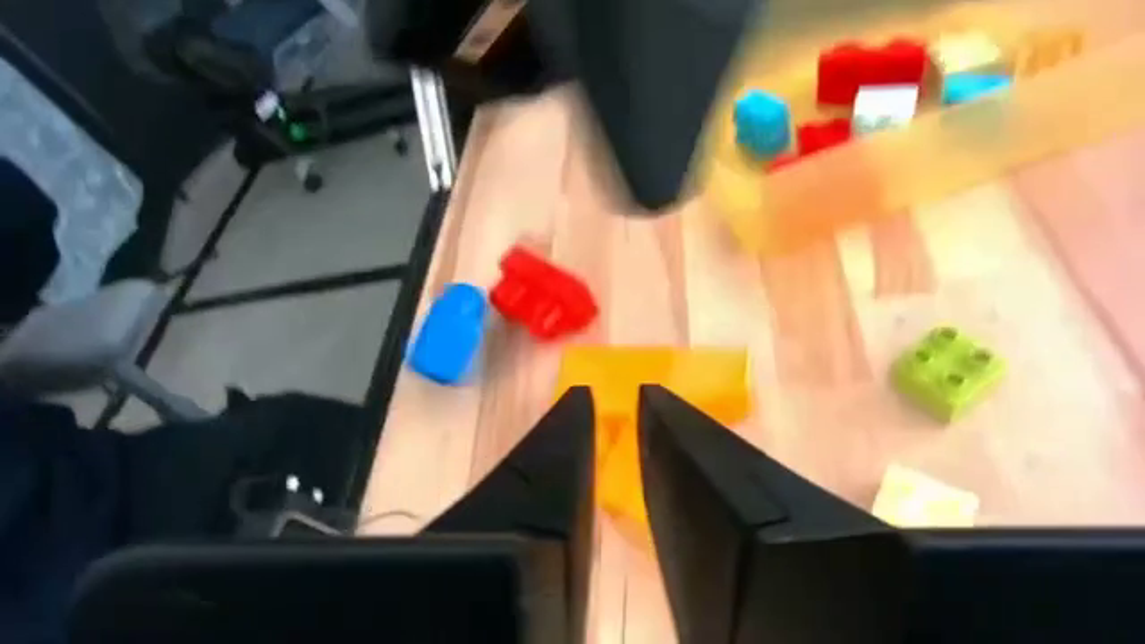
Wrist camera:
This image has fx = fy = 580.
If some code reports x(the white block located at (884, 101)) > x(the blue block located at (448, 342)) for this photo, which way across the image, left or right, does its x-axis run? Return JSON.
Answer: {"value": "right"}
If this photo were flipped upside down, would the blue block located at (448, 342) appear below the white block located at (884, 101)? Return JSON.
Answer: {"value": "no"}
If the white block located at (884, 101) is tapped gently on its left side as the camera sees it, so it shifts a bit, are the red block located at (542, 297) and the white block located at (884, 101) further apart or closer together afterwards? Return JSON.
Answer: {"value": "further apart"}
